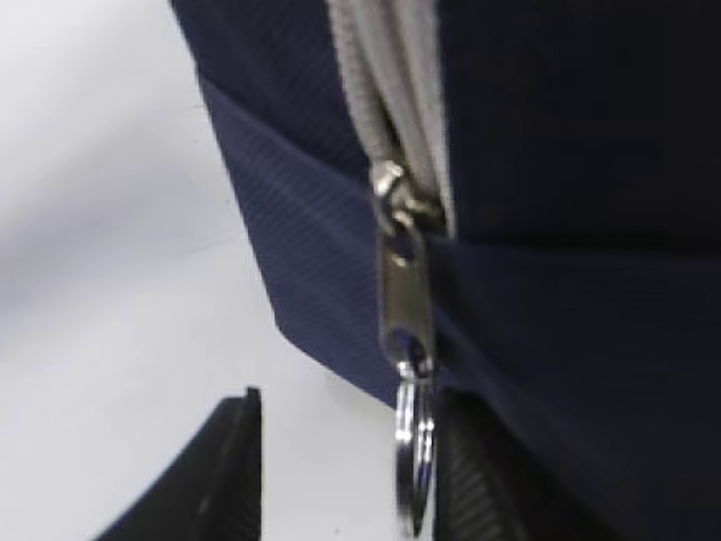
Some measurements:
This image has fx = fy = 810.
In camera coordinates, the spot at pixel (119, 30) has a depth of 0.349 meters.
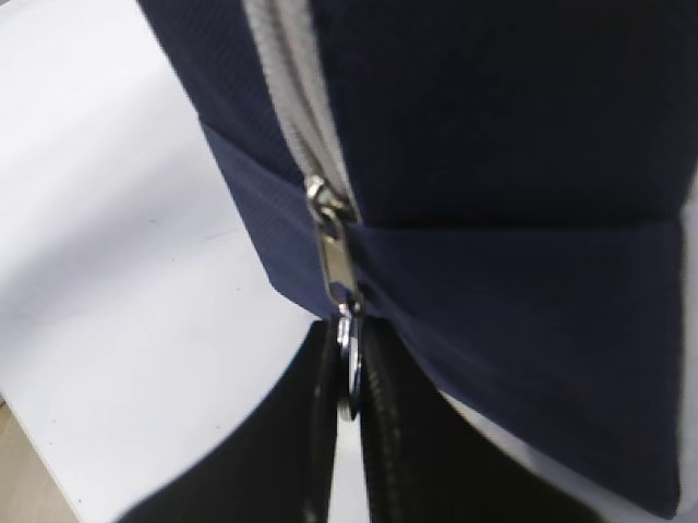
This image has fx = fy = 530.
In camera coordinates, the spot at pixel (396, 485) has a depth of 0.063 meters.
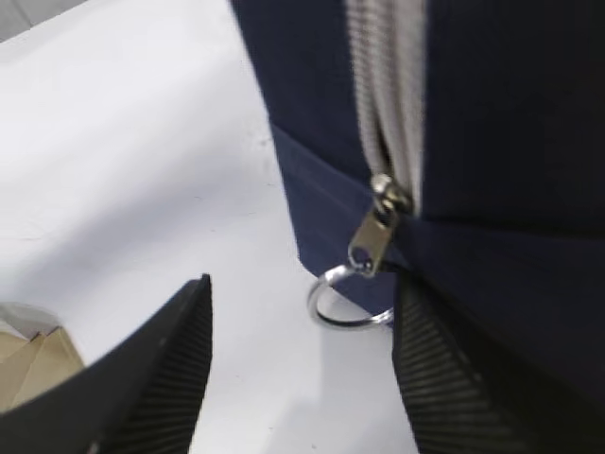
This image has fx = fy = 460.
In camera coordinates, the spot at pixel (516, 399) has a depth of 0.068 meters.
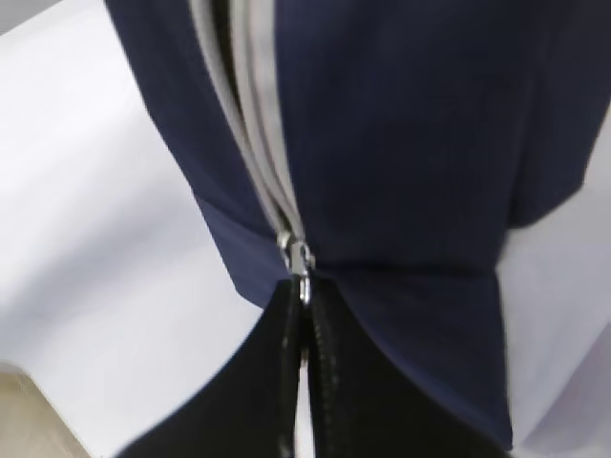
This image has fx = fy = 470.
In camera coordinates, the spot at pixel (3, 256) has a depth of 0.311 meters.
